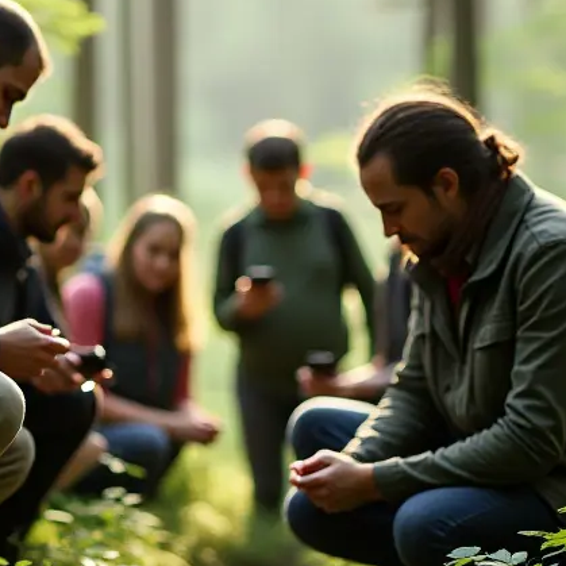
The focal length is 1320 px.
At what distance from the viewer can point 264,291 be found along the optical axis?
7208mm

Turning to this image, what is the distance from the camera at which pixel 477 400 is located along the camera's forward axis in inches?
165

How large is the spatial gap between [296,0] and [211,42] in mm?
3895

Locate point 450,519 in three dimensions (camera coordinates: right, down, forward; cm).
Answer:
(50, 71, 397)

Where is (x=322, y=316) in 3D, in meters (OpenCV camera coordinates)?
(0.22, 0.20, 7.57)

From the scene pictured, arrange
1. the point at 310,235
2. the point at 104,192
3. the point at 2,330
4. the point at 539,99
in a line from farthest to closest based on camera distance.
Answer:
the point at 539,99 → the point at 104,192 → the point at 310,235 → the point at 2,330

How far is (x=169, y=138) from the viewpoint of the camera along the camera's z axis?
16.0 metres

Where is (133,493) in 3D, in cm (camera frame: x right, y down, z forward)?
(-76, 107, 663)

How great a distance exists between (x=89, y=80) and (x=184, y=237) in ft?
16.9

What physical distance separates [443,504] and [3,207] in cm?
214

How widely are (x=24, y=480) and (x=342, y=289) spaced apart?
3.49 m

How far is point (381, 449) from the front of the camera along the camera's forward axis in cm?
451

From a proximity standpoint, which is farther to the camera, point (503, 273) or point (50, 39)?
point (50, 39)

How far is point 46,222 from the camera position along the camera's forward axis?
5.18m

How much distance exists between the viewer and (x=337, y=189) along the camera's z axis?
43.4 meters

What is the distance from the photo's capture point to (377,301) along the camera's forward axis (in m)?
7.70

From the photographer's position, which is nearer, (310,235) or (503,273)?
(503,273)

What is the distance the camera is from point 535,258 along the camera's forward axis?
4005 millimetres

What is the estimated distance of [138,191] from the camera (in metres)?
17.8

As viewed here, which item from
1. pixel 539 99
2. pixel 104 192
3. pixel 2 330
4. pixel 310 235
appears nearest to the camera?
pixel 2 330

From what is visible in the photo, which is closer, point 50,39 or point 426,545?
point 426,545

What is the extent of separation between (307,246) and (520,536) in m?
3.73

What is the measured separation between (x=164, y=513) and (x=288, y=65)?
44.7m
